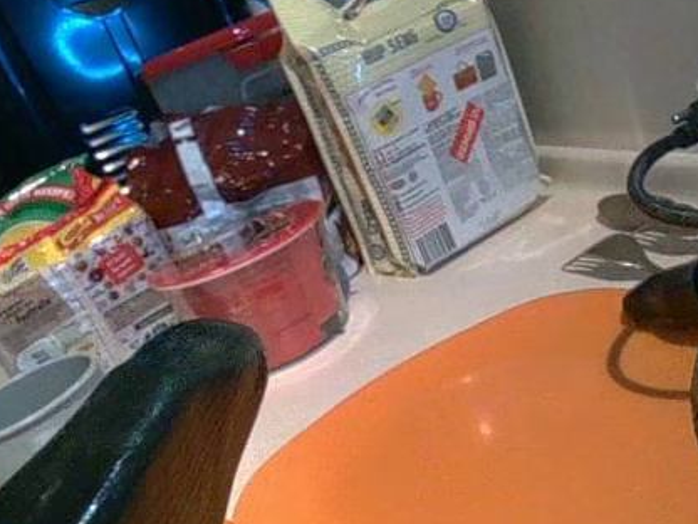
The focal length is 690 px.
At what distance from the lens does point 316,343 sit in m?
0.474

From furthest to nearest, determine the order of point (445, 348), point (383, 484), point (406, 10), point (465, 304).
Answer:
point (406, 10) > point (465, 304) > point (445, 348) > point (383, 484)

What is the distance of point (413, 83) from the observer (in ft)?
1.590

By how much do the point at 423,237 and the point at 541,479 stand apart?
26.1 centimetres

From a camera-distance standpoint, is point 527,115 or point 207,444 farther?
point 527,115

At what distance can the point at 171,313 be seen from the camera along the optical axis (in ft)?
1.786

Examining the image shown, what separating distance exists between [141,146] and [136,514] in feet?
1.822

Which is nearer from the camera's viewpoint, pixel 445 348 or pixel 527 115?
pixel 445 348

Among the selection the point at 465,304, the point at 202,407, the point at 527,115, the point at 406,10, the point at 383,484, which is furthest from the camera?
the point at 527,115

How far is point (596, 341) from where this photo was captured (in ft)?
1.066

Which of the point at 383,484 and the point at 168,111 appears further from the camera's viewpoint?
the point at 168,111

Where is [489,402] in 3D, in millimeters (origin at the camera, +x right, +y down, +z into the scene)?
(69, 69, 327)

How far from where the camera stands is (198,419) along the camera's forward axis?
7.7 centimetres

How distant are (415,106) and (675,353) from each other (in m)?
0.268

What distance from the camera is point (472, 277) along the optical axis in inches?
18.91

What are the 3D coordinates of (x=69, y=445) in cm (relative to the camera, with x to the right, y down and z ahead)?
(-2.7, 1.8, 6.8)

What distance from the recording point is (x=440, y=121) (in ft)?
1.627

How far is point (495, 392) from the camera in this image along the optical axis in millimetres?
332

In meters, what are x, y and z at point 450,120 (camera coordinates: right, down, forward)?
(0.075, -0.104, 0.499)

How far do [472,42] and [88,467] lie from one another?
480 mm

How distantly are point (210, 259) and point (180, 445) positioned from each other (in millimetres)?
408

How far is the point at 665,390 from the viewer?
275 millimetres

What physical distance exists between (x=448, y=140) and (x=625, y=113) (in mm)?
127
